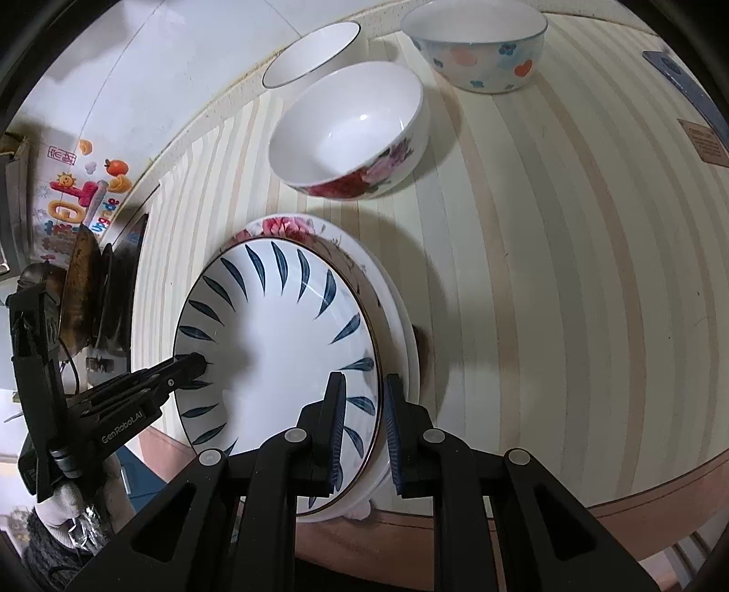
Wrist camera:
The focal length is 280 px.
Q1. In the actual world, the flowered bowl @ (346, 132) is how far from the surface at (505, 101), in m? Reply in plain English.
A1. As the crow flies, the flowered bowl @ (346, 132) to the surface at (505, 101) is 0.135 meters.

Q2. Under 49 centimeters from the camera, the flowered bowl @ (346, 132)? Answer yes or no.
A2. yes

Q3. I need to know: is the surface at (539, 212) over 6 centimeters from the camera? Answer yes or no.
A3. yes

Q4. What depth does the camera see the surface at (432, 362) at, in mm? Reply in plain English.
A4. The surface at (432, 362) lies at roughly 160 millimeters from the camera.

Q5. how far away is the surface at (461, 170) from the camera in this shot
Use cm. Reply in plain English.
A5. The estimated depth of the surface at (461, 170) from the camera is 16.5 centimeters.

